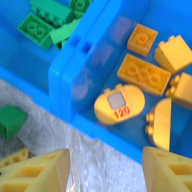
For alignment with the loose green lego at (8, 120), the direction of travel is left.
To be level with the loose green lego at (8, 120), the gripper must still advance 10.2 centimeters.
